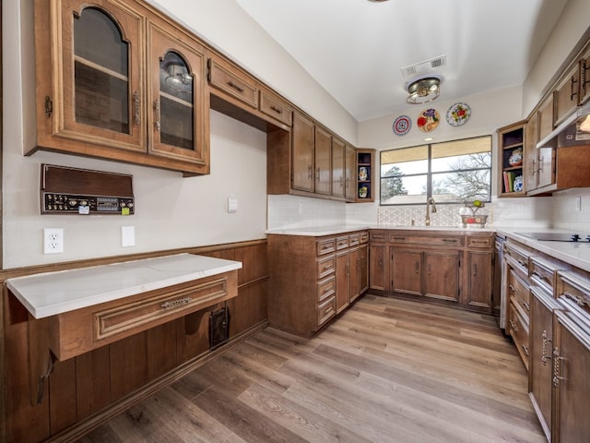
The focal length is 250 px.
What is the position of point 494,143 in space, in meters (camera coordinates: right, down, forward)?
(2.71, -1.06, 3.44)

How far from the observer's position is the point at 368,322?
8.90 ft

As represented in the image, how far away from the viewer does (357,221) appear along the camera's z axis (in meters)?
4.43

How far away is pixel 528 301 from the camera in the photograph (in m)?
1.63

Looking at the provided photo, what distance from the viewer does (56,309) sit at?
0.86 meters

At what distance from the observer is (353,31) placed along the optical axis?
7.33 ft

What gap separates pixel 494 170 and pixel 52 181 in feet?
14.8

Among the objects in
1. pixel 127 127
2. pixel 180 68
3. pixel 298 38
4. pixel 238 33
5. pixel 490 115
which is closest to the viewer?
pixel 127 127

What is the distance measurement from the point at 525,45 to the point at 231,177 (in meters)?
3.04

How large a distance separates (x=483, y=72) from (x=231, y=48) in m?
2.83

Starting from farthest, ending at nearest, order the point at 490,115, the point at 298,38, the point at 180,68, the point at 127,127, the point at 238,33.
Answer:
1. the point at 490,115
2. the point at 298,38
3. the point at 238,33
4. the point at 180,68
5. the point at 127,127

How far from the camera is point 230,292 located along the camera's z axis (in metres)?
1.50

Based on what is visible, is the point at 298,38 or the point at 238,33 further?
the point at 298,38

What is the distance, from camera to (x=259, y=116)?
2.14m

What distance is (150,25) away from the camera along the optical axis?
4.48 ft

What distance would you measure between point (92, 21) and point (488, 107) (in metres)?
4.16

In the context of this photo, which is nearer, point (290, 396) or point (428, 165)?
point (290, 396)

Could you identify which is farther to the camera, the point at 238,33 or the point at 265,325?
the point at 265,325

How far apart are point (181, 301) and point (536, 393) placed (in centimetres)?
198

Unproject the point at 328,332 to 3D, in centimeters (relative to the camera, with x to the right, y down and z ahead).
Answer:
(33, 109, 249)

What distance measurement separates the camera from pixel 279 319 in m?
2.54

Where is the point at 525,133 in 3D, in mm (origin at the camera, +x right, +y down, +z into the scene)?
(2649, -1010, 2900)

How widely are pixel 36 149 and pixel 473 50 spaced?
3466mm
